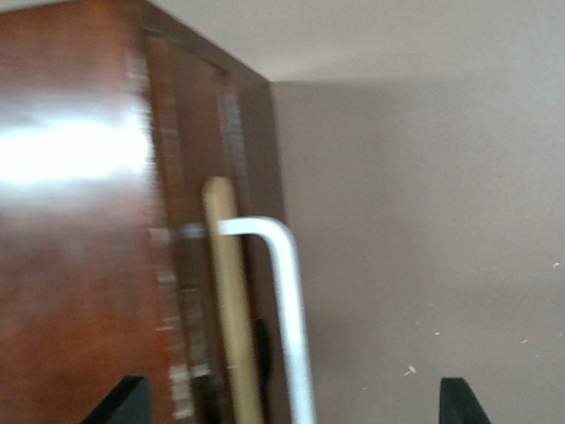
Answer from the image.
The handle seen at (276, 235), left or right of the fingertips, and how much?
Around 0.014 metres left.

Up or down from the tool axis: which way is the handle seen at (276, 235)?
Shift up.

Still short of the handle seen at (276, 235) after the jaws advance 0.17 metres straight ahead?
No

